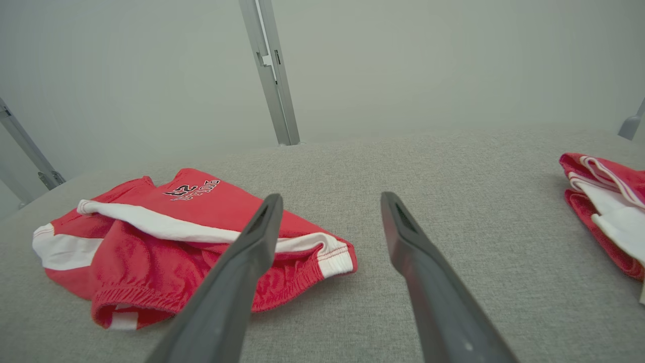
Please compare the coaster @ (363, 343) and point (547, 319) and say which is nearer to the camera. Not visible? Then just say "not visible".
not visible
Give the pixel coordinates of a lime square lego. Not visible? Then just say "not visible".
not visible
